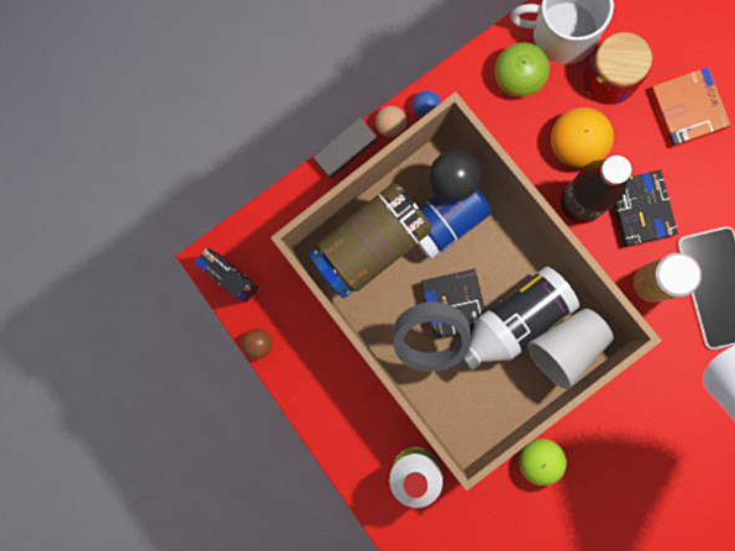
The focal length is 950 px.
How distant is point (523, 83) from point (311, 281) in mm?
387

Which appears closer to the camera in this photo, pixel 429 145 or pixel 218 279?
pixel 218 279

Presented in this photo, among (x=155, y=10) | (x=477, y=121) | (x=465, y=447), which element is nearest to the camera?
(x=477, y=121)

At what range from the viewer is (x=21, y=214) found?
2.10m

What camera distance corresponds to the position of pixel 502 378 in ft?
4.27

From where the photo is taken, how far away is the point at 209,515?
2.02 metres

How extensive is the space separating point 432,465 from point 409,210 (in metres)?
0.32

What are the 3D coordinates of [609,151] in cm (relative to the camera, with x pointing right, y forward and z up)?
(31.9, 127.6, 16.4)

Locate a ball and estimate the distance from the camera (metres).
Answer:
(257,344), 1.284 metres

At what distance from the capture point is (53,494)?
204.0 cm

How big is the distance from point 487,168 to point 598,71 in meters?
0.19

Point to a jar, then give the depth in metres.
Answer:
(451, 221), 1.257 metres

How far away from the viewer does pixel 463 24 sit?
6.808 feet

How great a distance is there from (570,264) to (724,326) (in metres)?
0.22

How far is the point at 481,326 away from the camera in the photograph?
48.45 inches

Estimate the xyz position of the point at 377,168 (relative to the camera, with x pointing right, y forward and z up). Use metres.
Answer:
(0.013, 1.252, 0.140)

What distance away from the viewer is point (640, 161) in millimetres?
1317

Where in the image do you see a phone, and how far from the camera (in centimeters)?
[722,289], 128.8 centimeters

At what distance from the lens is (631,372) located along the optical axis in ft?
4.25
